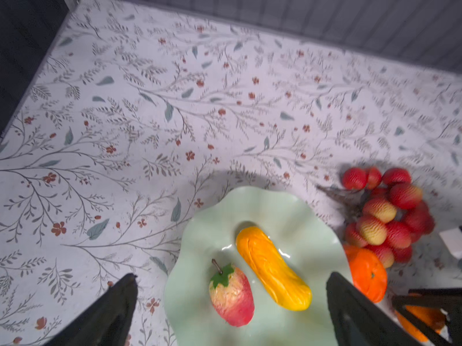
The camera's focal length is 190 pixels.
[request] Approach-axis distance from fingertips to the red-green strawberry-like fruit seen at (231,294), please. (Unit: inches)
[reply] The red-green strawberry-like fruit seen at (231,294): 3.3 inches.
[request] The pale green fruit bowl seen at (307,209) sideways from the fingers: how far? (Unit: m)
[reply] Around 0.111 meters right.
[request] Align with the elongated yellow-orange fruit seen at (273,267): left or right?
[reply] Right for the elongated yellow-orange fruit seen at (273,267).
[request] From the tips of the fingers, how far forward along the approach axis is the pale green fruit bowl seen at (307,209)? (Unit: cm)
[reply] Close to 16.2 centimeters.
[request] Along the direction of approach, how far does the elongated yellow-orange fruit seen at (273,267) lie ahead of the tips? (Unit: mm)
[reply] About 113 millimeters.
